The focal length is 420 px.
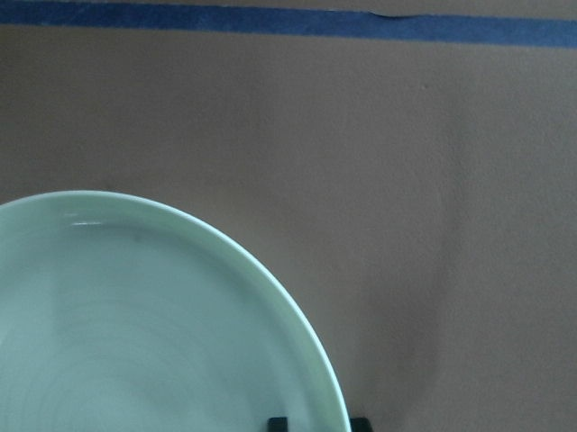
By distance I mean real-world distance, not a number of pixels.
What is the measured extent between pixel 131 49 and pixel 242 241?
3.40 inches

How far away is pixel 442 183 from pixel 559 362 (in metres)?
0.074

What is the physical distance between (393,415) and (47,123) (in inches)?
6.80

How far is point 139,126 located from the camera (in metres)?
0.162

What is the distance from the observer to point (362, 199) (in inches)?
6.01

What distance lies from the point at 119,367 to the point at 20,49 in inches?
5.20

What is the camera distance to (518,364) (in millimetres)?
147

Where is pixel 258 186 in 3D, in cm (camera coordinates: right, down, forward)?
(-1.1, -1.2, 15.7)

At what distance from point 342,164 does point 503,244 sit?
0.208ft

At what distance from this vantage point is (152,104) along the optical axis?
0.161 meters

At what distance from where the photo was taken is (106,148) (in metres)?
0.163

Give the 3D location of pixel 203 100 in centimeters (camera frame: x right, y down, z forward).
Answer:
(-3.2, -4.5, 15.9)

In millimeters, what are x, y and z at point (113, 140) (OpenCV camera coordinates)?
(-68, -30, 163)

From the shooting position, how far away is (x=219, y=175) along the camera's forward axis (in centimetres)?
15.8

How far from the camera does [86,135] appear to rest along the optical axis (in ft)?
0.538

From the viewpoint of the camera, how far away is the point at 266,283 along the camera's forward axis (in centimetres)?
14.5

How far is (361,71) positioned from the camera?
153 mm

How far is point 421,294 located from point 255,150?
80 mm
